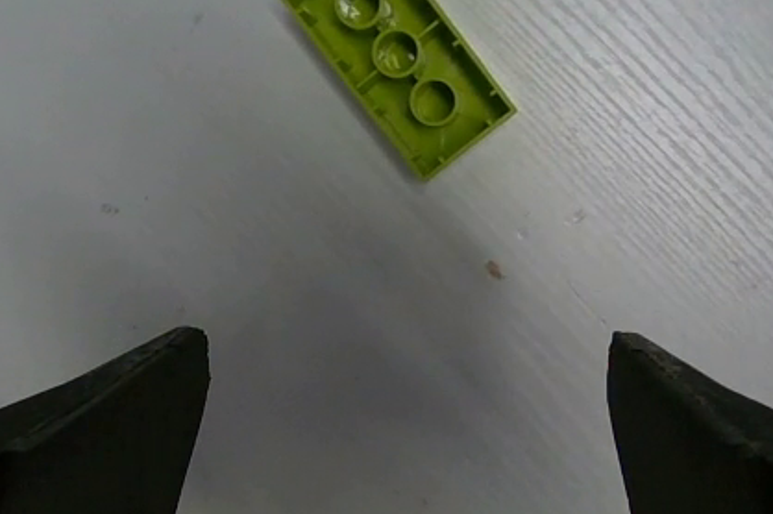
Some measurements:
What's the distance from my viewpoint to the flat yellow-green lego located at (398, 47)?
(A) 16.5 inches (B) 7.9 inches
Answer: B
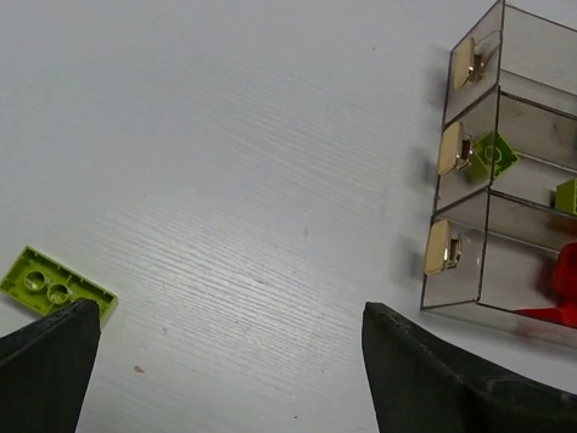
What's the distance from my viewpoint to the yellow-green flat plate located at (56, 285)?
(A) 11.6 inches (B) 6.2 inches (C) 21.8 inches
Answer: A
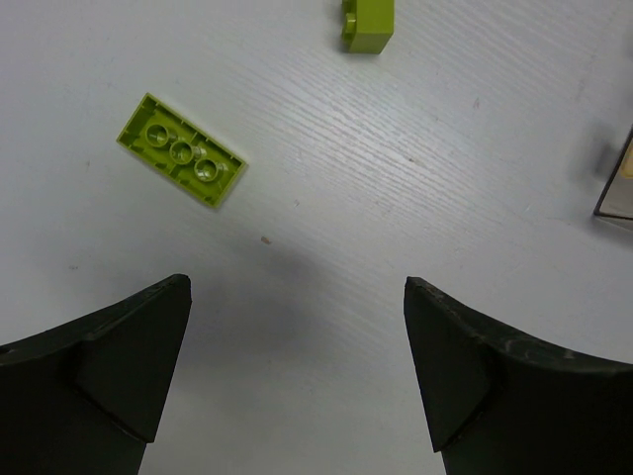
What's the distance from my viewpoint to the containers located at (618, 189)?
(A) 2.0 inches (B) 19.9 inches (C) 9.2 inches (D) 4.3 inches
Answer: C
